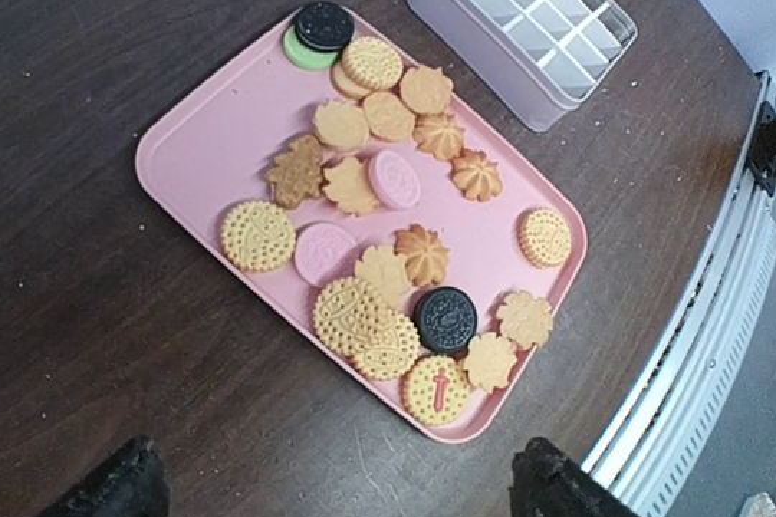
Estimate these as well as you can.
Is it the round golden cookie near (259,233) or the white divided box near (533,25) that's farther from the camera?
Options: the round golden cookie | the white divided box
the white divided box
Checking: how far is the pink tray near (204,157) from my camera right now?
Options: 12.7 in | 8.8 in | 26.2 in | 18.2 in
12.7 in
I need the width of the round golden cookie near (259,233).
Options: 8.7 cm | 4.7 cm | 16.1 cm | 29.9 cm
4.7 cm
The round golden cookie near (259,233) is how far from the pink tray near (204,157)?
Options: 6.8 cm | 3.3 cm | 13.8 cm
6.8 cm
